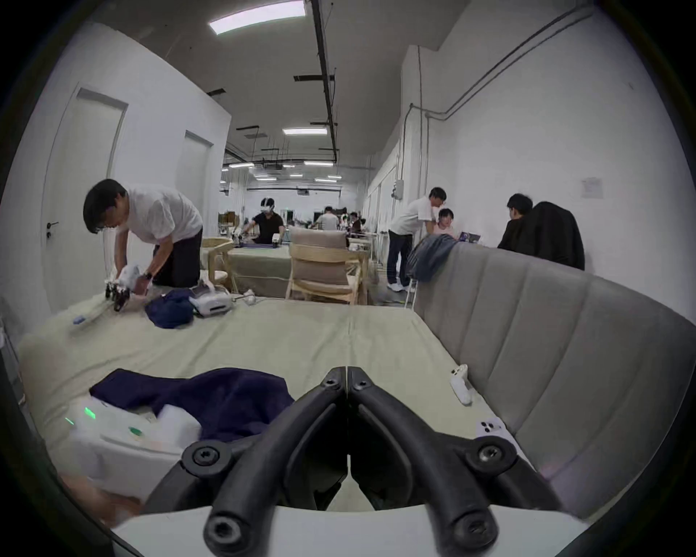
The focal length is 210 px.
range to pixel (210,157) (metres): 2.67
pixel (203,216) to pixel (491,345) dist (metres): 4.00
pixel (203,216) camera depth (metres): 2.91
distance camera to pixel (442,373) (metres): 0.53
